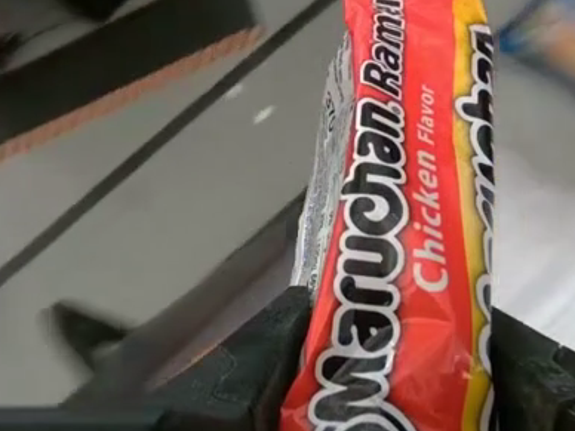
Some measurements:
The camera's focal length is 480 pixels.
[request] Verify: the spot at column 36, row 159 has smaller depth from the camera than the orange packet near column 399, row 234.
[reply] No.
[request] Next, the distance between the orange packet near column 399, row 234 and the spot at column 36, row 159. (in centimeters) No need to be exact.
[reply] It comes to 202 centimeters.
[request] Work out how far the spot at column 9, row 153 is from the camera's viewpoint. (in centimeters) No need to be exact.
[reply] The spot at column 9, row 153 sits about 192 centimeters away.
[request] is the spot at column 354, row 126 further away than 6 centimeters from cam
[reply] Yes.
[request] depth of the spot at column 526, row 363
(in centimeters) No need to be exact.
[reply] Its depth is about 6 centimeters.
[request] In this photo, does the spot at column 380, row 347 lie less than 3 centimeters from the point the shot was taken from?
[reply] No.
